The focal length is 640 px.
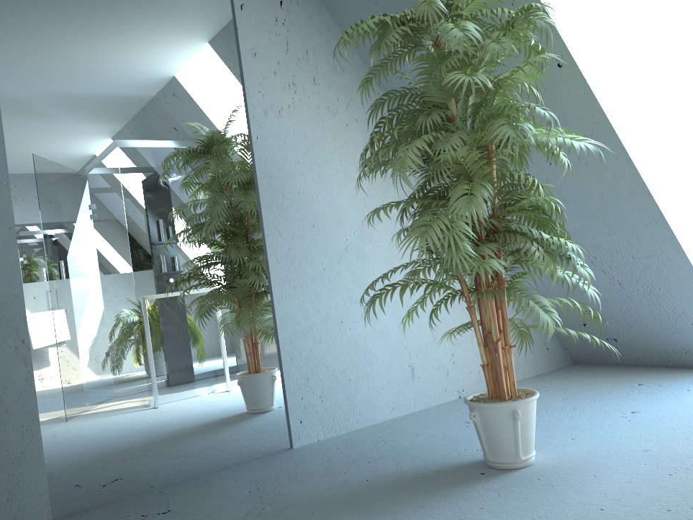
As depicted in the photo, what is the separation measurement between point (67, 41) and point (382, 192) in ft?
5.68

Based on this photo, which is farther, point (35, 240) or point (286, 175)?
point (286, 175)

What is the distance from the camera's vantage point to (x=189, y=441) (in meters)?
2.83

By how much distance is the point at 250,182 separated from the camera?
3139 millimetres

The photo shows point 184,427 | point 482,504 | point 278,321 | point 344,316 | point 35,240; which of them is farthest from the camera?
point 344,316

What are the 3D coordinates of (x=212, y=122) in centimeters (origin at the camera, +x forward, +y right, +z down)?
(305, -64, -66)

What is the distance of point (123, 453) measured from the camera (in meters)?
2.67

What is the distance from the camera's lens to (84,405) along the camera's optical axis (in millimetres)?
2602

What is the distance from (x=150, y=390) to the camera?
2.76 metres

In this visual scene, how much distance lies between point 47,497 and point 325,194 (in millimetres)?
1880

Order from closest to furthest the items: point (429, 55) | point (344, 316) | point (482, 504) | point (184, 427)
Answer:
1. point (482, 504)
2. point (429, 55)
3. point (184, 427)
4. point (344, 316)

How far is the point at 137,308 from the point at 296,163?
1094 mm

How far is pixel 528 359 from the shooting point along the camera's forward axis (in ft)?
13.5

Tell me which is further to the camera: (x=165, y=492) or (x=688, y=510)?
(x=165, y=492)

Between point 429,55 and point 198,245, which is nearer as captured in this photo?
point 429,55

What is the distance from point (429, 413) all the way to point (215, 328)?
1.28 m

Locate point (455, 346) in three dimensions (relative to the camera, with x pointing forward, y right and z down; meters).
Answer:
(3.78, 0.64, 0.51)

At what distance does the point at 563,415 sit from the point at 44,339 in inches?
92.5

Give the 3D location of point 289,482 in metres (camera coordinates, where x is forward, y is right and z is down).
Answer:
(2.57, -0.23, 0.90)

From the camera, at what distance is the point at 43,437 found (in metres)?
2.50

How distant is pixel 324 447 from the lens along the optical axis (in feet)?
10.0

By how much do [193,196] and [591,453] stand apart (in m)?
2.01

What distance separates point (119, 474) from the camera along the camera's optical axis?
8.70ft
